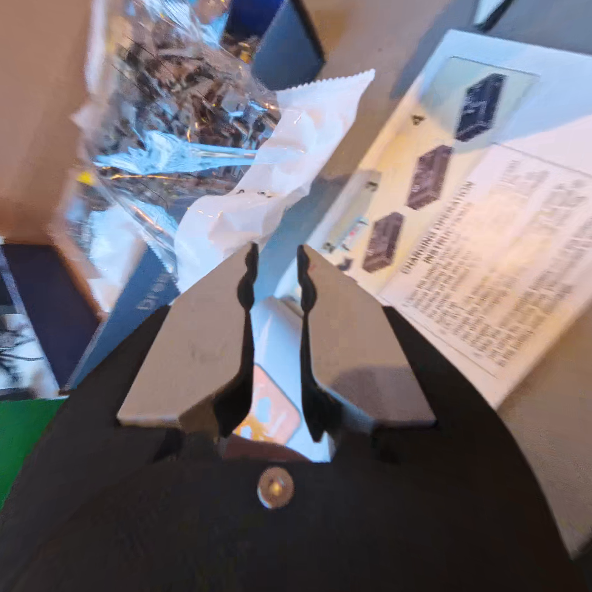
### How much farther from the viewer is the blue box at pixel [285, 30] than point [487, 3]?
A) 76 mm B) 165 mm C) 361 mm D) 790 mm
A)

### How much distance lies between point [557, 149] and the blue box at pixel [285, 30], point to point?
A) 165 mm B) 83 mm
A)

### In this picture, how far from the camera is point [478, 3]?
A) 43 mm B) 86 mm C) 172 mm
C)

### Please identify which of point [348, 329] and point [499, 299] is nearest the camera.
A) point [348, 329] B) point [499, 299]
A)

### Which lies at a shorter distance from the camera: point [20, 36] or the sheet at pixel [485, 246]?
A) point [20, 36] B) the sheet at pixel [485, 246]
B)

